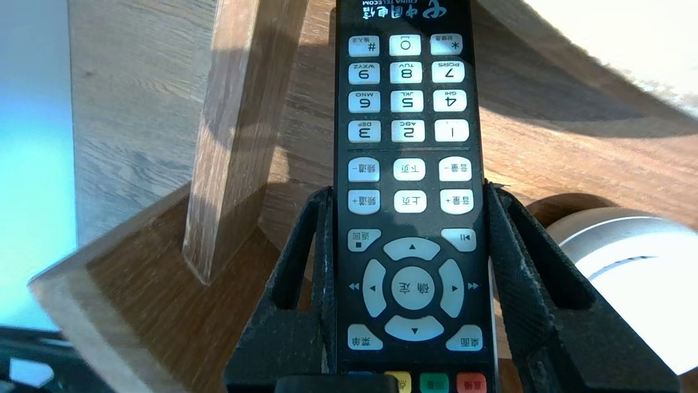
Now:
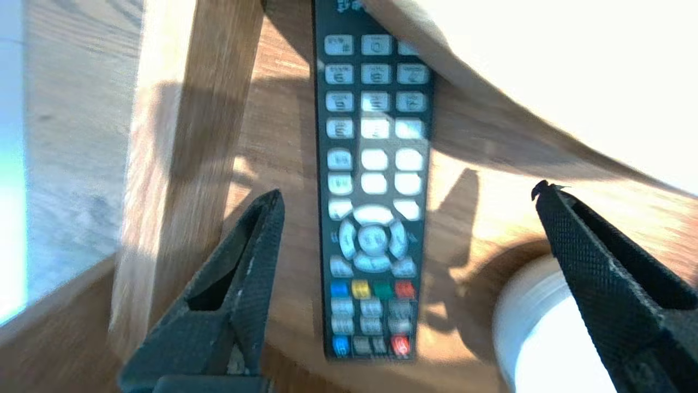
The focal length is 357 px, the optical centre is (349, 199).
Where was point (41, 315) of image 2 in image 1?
[130, 232]
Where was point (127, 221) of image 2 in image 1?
[201, 154]
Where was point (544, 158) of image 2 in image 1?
[584, 114]
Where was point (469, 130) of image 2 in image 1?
[510, 84]
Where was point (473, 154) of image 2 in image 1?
[513, 110]
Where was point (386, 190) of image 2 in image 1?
[427, 139]
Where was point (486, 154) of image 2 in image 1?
[526, 109]
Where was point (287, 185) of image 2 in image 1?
[331, 134]
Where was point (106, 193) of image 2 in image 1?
[145, 149]
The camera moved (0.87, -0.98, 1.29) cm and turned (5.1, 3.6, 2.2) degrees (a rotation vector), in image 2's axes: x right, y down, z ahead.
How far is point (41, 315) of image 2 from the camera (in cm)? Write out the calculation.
Same point in image 1: (130, 232)
Lens distortion: small
With the camera's turn undone = (130, 232) rotated by (-5.1, -3.6, -2.2) degrees = (97, 276)
Shift in x = 97 - 41 = 56 px
Pixels from centre = 97 - 349 = -252 px
Depth = (focal length * move right - pixels from centre * move ahead) / shift = (357 * 0.87 - (-252) * 1.29) / 56 = (310.59 - (-325.08)) / 56 = 635.67 / 56 = 11.4 cm
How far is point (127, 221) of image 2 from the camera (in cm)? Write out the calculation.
Same point in image 1: (201, 154)
Lens distortion: small
With the camera's turn undone = (201, 154) rotated by (-5.1, -3.6, -2.2) degrees = (174, 191)
Shift in x = 174 - 127 = 47 px
Pixels from centre = 174 - 349 = -175 px
Depth = (focal length * move right - pixels from centre * move ahead) / shift = (357 * 0.87 - (-175) * 1.29) / 47 = (310.59 - (-225.75)) / 47 = 536.34 / 47 = 11.4 cm
